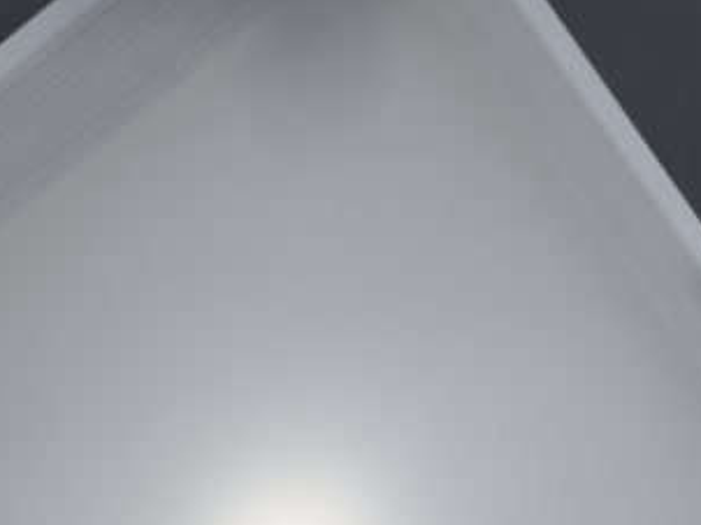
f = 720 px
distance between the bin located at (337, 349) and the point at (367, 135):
2 inches
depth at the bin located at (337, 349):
8 inches
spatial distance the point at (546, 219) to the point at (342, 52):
3 inches
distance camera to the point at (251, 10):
7 inches
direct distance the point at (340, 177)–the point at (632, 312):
3 inches
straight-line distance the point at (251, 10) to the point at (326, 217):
2 inches
